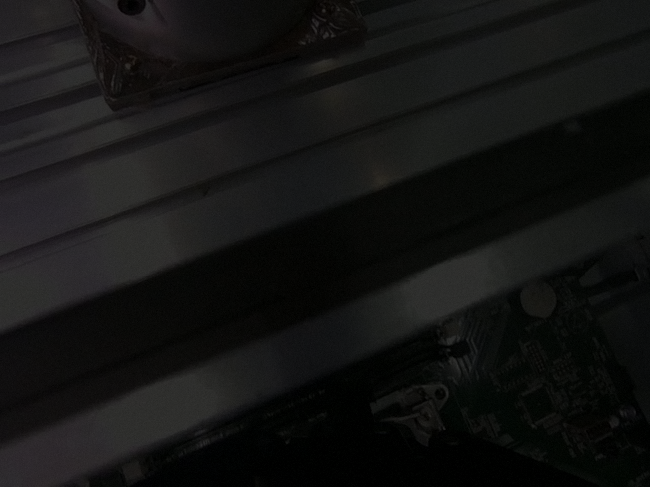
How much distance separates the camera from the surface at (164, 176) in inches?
8.8 inches from the camera.
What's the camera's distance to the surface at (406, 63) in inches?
Roughly 9.8 inches.
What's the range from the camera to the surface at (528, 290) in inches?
8.1 inches, roughly.
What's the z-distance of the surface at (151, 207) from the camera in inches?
The surface at (151, 207) sits about 8.7 inches away.
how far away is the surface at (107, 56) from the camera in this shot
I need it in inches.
It's about 8.9 inches away.
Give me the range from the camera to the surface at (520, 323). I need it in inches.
8.2 inches from the camera.
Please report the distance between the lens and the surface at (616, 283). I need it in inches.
9.2 inches.
